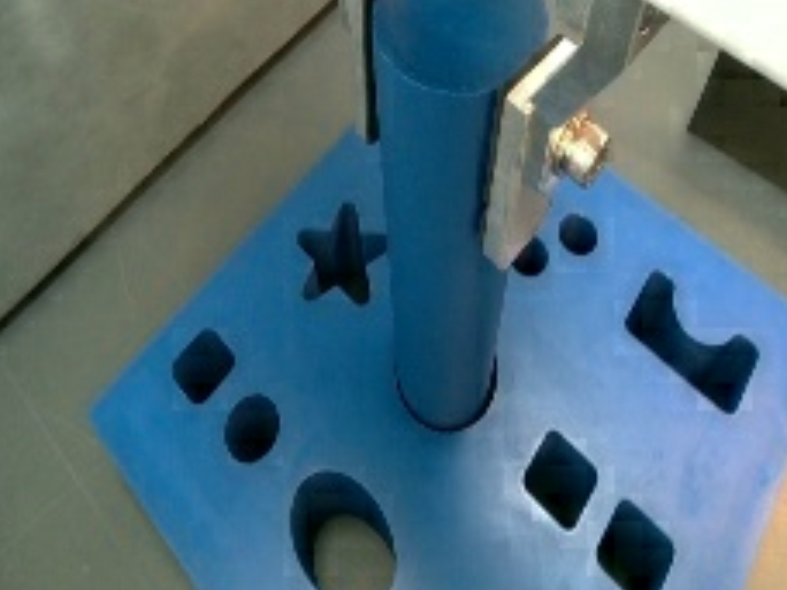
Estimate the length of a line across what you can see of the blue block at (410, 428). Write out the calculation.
True span ≈ 24.7 cm
Edge pixels: (157, 337), (754, 554)
Apparent span = sqrt((754 - 157)^2 + (554 - 337)^2) = 635 px
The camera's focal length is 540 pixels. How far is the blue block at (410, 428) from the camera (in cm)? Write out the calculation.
Depth = focal length * true span / apparent span = 540 * 24.7 / 635 = 21.0 cm
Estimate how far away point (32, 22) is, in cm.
30.0
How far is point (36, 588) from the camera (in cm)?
24.2
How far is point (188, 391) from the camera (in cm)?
24.0
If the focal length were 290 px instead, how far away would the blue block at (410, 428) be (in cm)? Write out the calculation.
Depth = focal length * true span / apparent span = 290 * 24.7 / 635 = 11.3 cm
